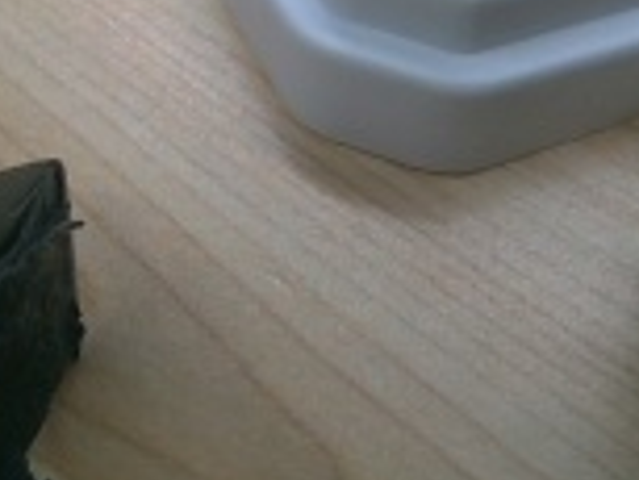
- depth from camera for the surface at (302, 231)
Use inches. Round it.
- About 5 inches
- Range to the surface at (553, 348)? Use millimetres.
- About 109 millimetres
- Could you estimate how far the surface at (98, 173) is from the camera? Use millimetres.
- About 117 millimetres
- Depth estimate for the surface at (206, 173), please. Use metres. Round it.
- About 0.12 metres
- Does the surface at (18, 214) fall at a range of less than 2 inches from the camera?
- No
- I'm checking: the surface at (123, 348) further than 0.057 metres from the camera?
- Yes
